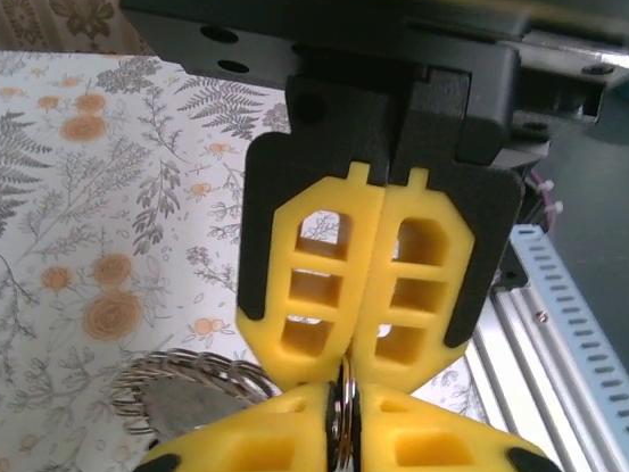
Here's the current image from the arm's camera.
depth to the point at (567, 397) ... 31.9 centimeters
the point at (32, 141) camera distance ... 42.5 centimeters
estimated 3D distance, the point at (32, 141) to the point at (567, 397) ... 51.0 centimeters
